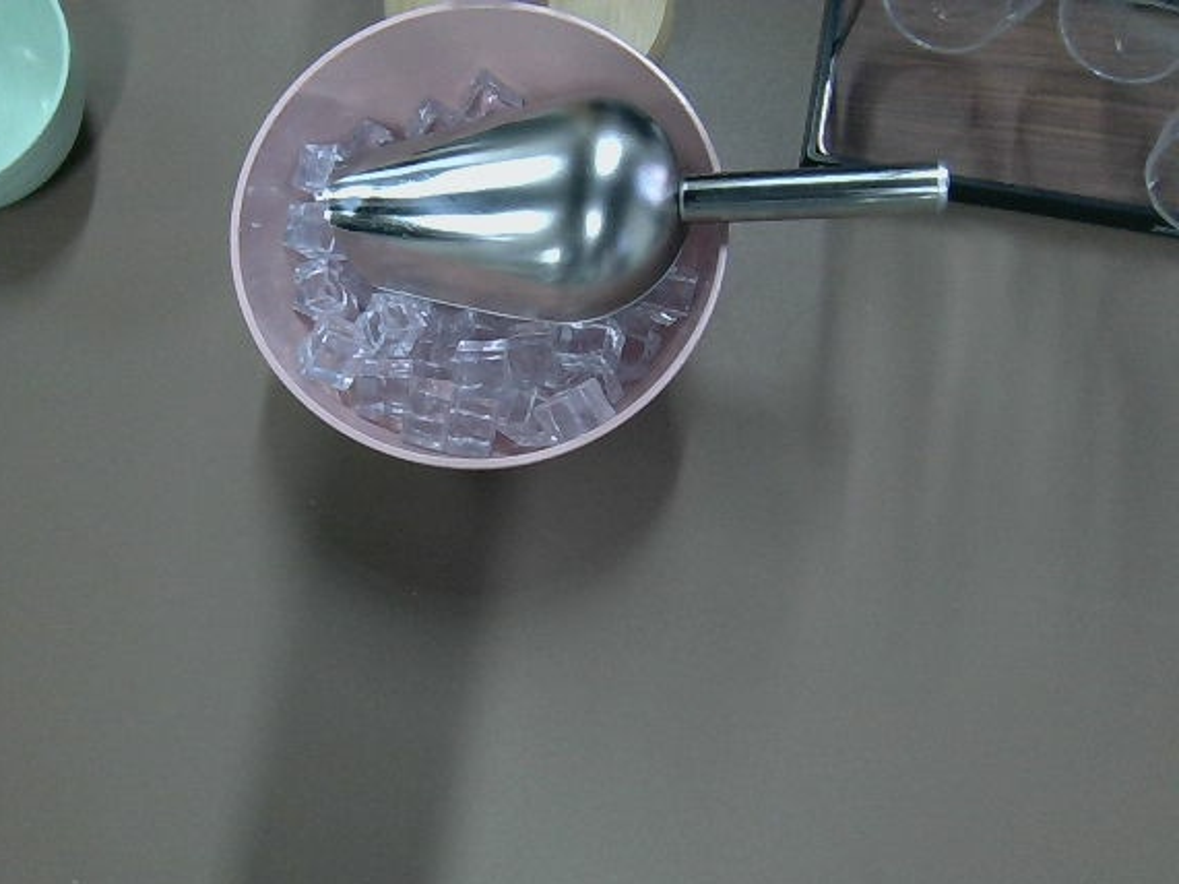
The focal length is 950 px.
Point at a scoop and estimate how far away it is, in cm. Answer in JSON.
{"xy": [548, 215], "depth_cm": 36.3}
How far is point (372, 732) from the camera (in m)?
0.44
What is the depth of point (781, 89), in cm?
48.8
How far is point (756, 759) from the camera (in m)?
0.43
